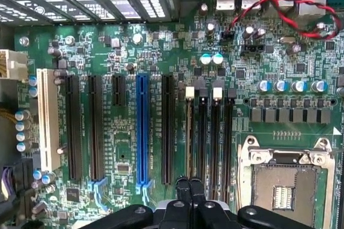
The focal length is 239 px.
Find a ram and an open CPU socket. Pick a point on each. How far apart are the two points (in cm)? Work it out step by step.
Ram: pixel (190, 142), depth ≈ 19.4 cm
Open CPU socket: pixel (288, 187), depth ≈ 19.3 cm
Gap across the image ≈ 8.9 cm
Depth gap = 19.4 − 19.3 = 0.1 cm
Distance = √(gap across the image² + depth gap²) = √(8.9² + 0.1²) = 8.9 cm
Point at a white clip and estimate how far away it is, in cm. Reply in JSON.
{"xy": [190, 93], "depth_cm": 17.7}
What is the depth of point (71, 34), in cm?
20.0
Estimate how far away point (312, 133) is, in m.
0.188
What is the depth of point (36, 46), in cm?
20.4
